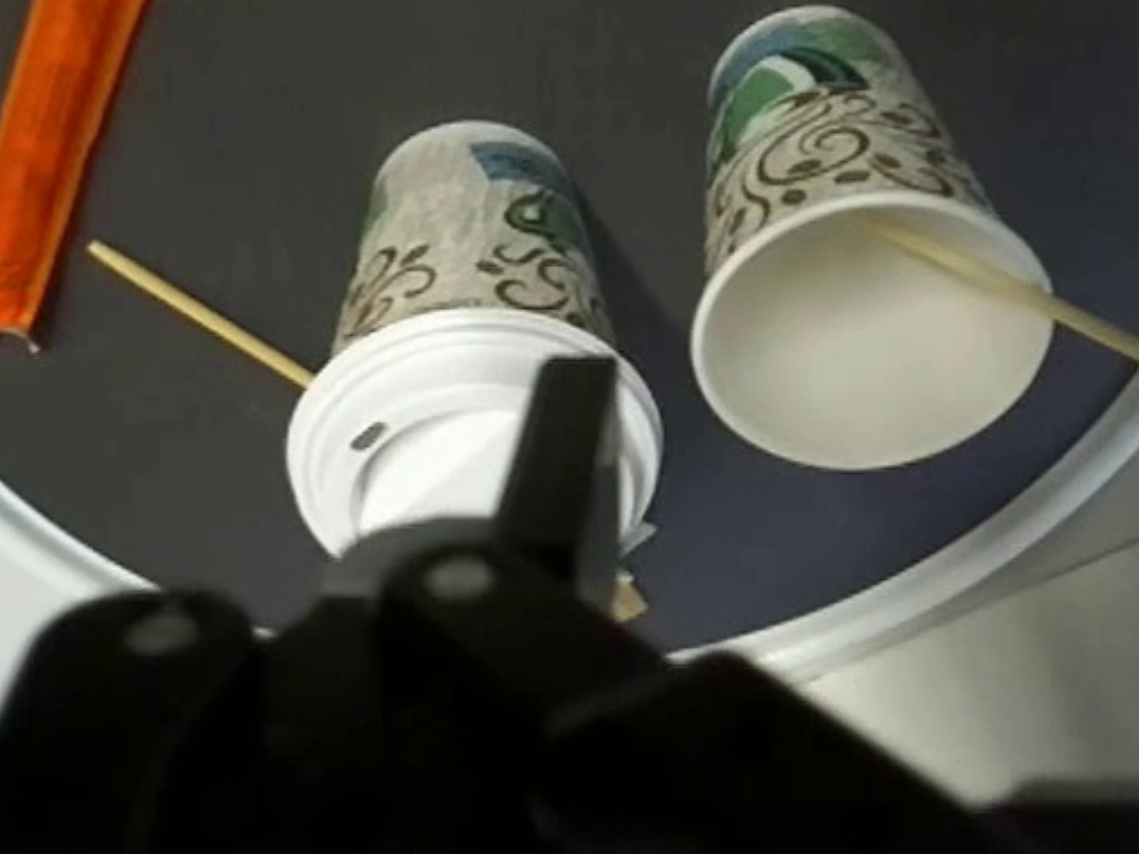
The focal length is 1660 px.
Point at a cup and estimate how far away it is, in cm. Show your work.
Position in the image: (864, 360)
Endpoints: (710, 83), (948, 445)
Span in pixels = √((948 − 710)² + (445 − 83)²) = 433 px
True span ≈ 12.1 cm
Depth = focal length × true span ÷ span in pixels = 1660 × 12.1 ÷ 433 = 46.4 cm
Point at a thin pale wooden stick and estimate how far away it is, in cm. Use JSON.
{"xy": [132, 269], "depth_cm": 50.2}
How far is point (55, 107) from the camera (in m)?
0.460
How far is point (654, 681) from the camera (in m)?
0.096
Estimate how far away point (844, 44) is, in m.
0.458
